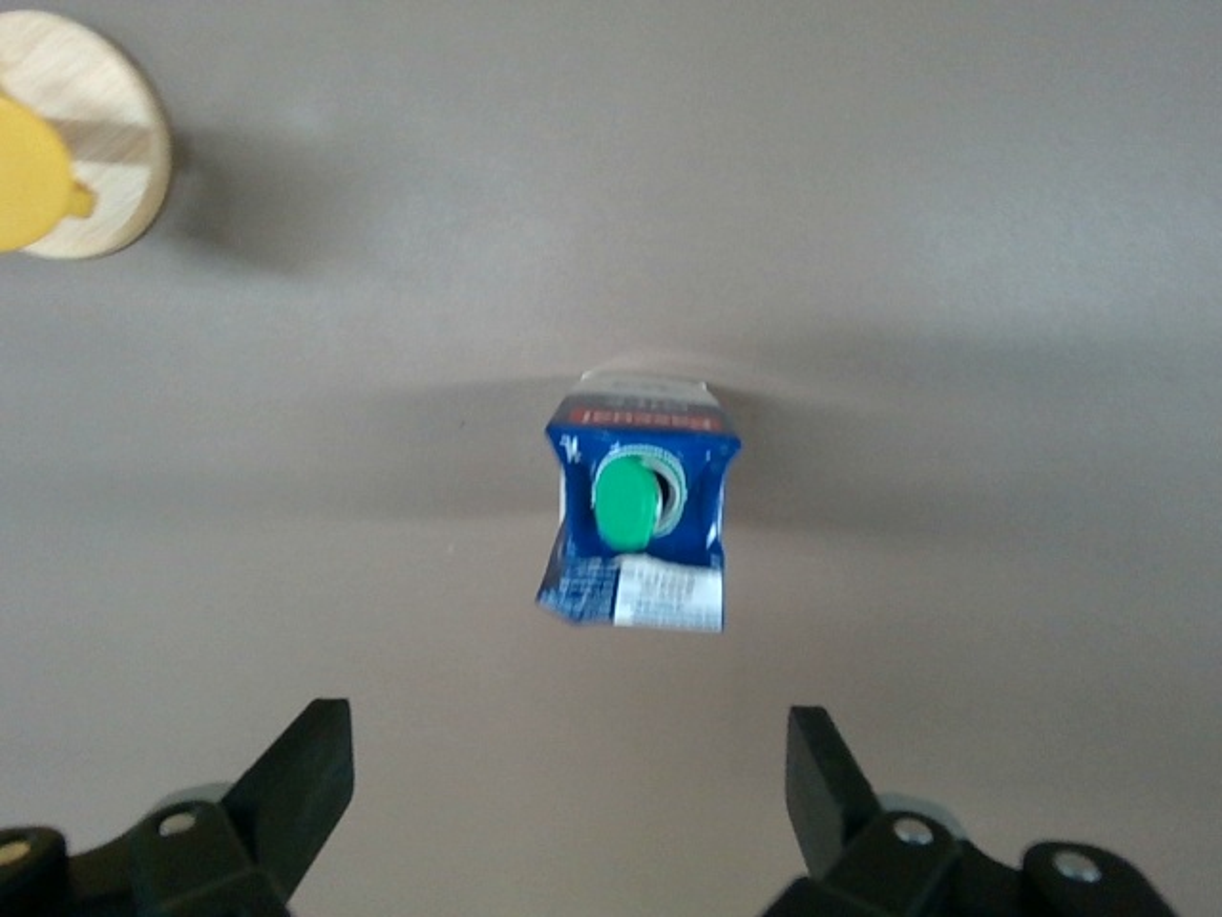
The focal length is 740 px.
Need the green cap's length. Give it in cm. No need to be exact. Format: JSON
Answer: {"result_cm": 3}
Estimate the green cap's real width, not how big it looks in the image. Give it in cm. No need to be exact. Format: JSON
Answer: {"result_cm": 2}
